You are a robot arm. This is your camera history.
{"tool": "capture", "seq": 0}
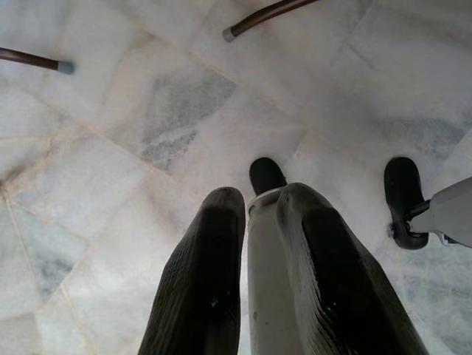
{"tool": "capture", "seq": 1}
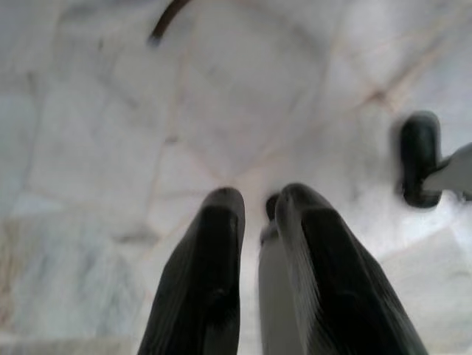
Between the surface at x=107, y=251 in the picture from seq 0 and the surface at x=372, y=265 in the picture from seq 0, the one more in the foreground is the surface at x=372, y=265 in the picture from seq 0.
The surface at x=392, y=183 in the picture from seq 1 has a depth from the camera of 63 centimetres.
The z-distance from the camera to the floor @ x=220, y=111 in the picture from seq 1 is 66 centimetres.
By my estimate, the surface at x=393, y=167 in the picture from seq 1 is 62 centimetres from the camera.
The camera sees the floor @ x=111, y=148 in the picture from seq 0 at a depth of 68 centimetres.
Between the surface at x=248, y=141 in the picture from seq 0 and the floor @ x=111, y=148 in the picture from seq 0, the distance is 31 centimetres.
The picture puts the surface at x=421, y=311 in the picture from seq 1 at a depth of 64 centimetres.
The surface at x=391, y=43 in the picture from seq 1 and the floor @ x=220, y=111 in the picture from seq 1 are 38 centimetres apart.
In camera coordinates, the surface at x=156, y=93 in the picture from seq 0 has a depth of 66 centimetres.
